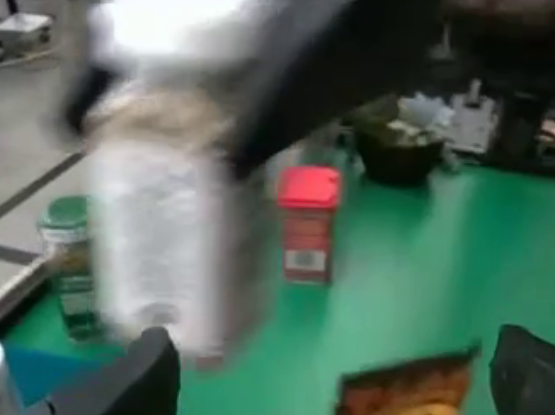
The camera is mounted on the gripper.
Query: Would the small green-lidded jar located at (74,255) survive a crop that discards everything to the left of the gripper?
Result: No
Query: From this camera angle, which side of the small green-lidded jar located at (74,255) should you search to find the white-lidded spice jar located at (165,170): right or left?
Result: Right
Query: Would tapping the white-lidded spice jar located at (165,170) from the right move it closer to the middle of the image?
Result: No
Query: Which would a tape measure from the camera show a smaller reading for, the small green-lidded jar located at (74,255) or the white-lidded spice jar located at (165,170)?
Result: The white-lidded spice jar
